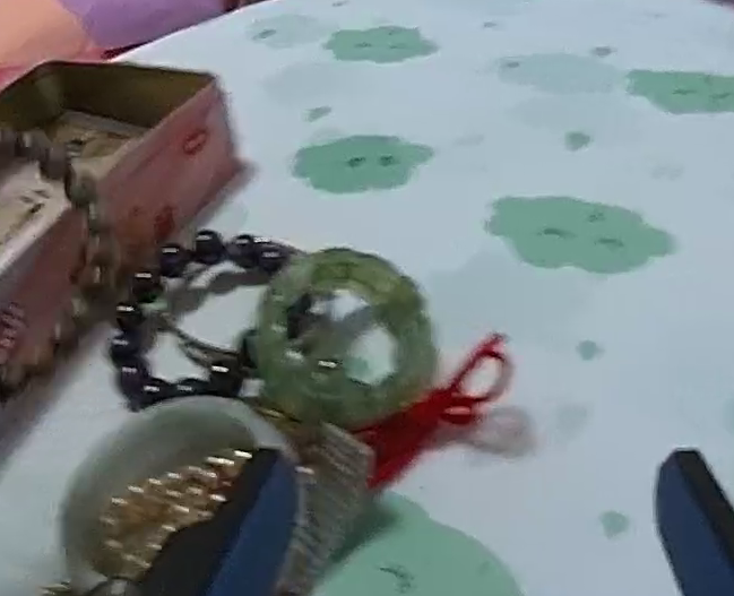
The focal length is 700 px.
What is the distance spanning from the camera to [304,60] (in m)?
0.393

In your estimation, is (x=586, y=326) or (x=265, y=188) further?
(x=265, y=188)

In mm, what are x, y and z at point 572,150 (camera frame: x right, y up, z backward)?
(88, 64, -285)

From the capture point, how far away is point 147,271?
25.4 cm

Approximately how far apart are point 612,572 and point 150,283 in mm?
186

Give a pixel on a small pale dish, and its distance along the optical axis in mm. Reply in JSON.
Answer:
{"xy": [114, 476], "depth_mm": 193}

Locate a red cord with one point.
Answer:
(448, 400)

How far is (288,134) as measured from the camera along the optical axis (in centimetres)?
34.0

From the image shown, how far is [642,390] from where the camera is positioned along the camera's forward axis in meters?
0.193

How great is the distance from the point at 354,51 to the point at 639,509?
0.312 m

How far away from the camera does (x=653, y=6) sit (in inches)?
14.63

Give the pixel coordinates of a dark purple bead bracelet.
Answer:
(193, 307)

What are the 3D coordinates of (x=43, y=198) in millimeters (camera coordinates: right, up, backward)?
(-172, 51, -334)

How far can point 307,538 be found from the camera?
0.172m

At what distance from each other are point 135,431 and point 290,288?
6.4 centimetres

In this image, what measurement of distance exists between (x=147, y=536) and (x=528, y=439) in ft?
0.373

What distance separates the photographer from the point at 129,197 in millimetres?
262

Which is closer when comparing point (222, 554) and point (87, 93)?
point (222, 554)

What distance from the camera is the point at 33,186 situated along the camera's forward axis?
34.5 centimetres

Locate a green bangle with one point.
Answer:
(344, 335)

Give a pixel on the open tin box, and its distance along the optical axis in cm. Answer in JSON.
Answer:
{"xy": [153, 158], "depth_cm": 27.1}
